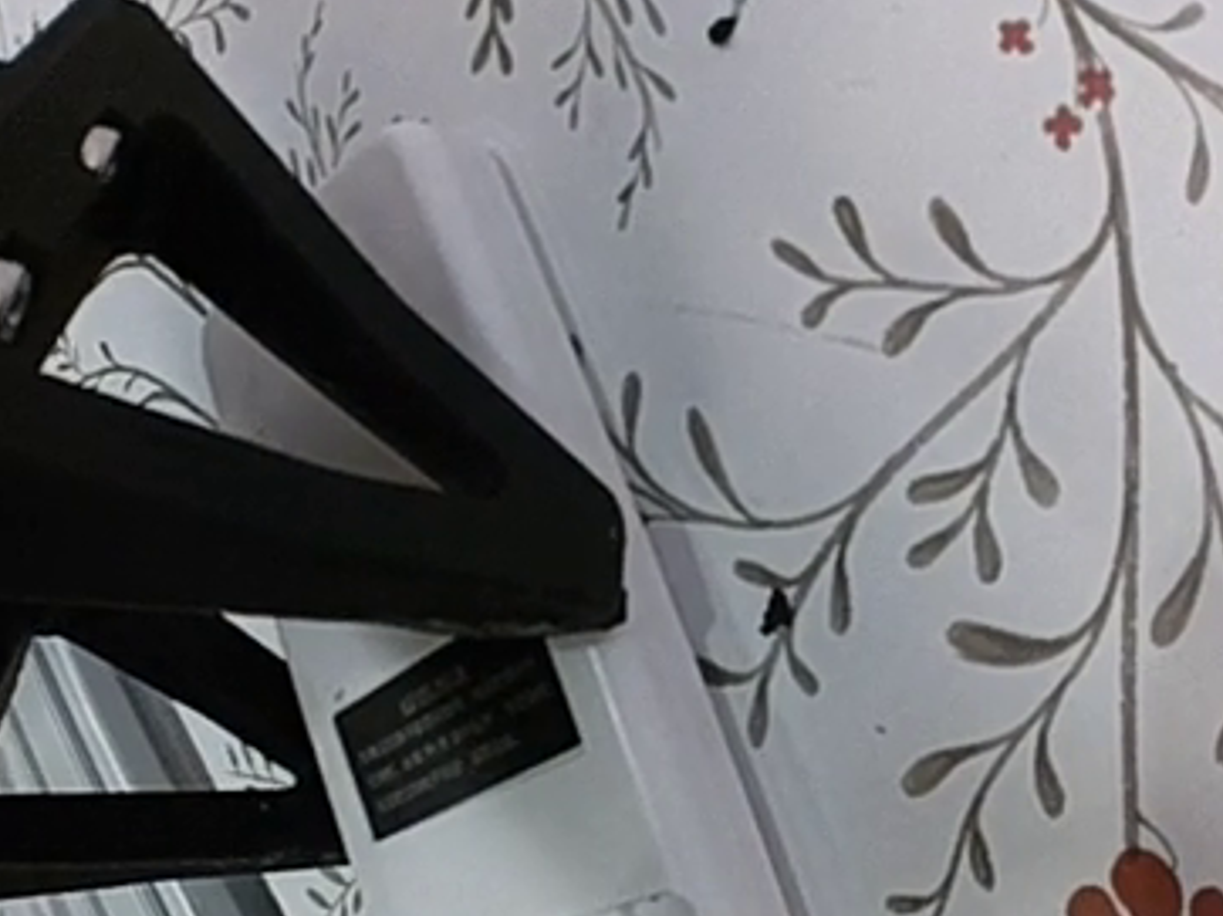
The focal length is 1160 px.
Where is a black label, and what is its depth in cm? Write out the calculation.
Position in the image: (474, 718)
Endpoints: (422, 660), (482, 789)
Apparent size = sqrt((482 - 422)^2 + (789 - 660)^2) = 142 px
Actual size ≈ 1.6 cm
Depth = focal length * actual size / apparent size = 1160 * 1.6 / 142 = 13.1 cm
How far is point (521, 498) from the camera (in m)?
0.11
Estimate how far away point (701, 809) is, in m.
0.12
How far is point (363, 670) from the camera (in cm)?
14.1
